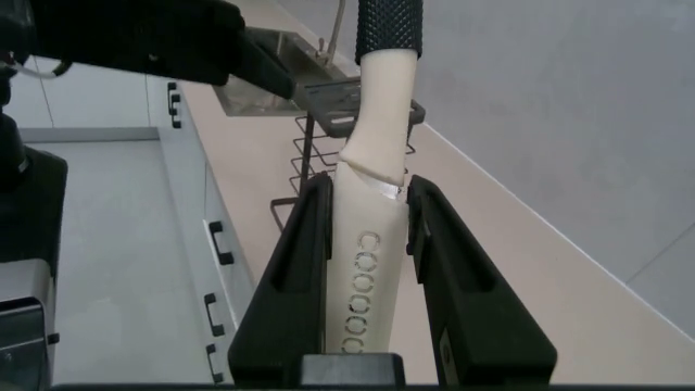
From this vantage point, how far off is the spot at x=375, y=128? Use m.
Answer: About 0.105 meters from the camera.
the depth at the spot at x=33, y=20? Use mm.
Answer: That's 161 millimeters.
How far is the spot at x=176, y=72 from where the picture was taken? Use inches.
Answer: Approximately 7.6 inches.
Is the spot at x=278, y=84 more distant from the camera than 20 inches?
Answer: No
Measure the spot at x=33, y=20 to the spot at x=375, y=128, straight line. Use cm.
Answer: About 17.2 centimeters apart.
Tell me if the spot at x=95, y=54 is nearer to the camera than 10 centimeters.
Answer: No
